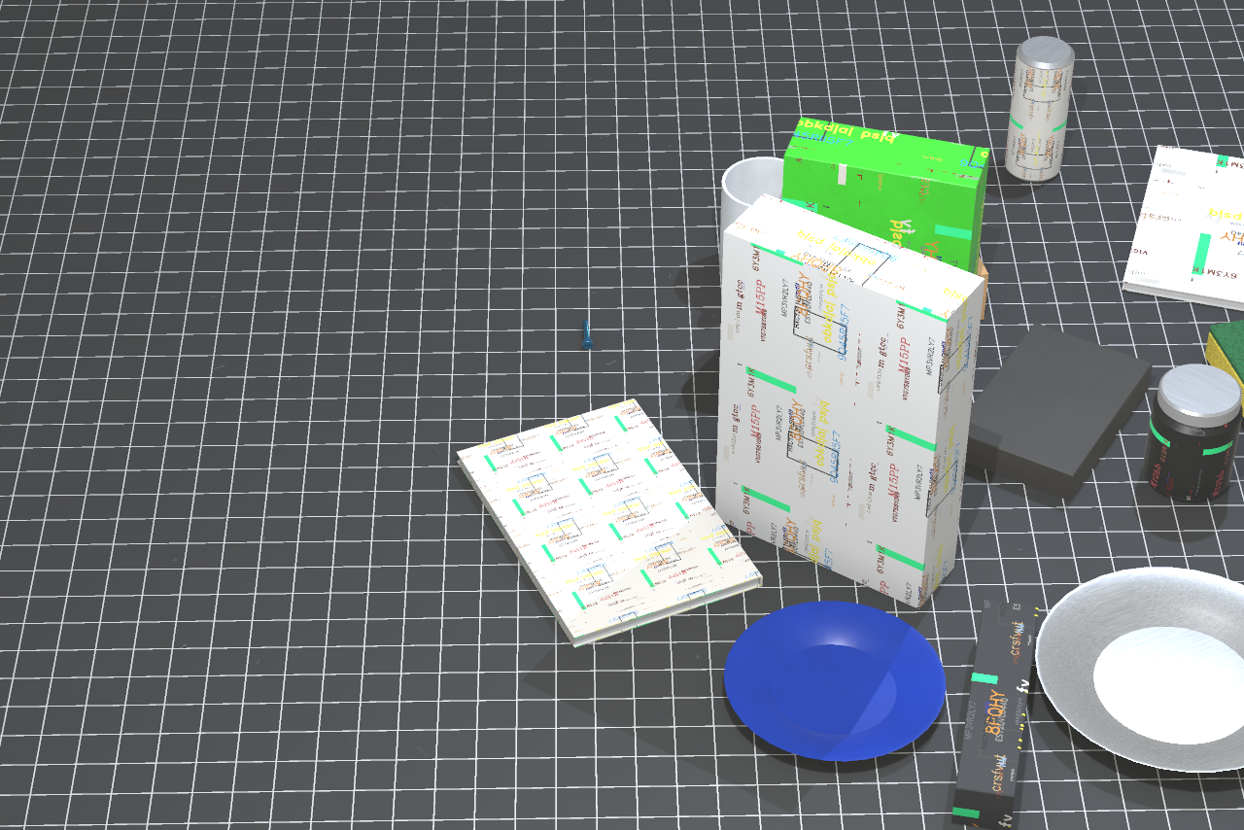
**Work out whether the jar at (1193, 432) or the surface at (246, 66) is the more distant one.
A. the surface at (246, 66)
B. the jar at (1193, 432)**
A

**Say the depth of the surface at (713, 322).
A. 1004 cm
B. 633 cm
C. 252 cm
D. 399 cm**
C

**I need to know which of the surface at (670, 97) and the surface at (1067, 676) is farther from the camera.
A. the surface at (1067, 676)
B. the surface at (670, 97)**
B

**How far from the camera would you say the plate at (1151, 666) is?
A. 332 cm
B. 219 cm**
B

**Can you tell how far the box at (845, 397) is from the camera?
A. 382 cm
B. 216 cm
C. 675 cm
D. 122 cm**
B

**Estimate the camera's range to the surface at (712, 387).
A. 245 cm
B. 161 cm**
A

